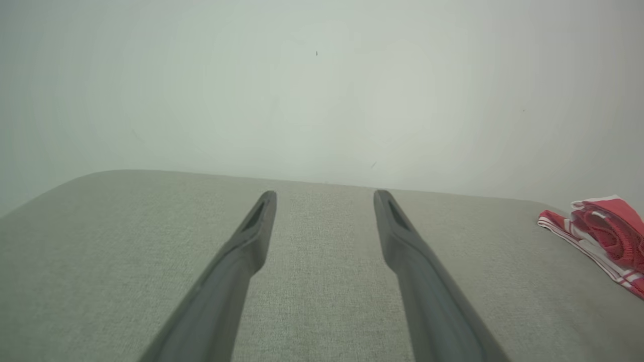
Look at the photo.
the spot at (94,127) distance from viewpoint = 55 cm
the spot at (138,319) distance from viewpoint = 20 cm
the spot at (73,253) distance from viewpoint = 25 cm
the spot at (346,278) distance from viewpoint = 26 cm
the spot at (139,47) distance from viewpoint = 49 cm
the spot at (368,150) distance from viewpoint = 64 cm
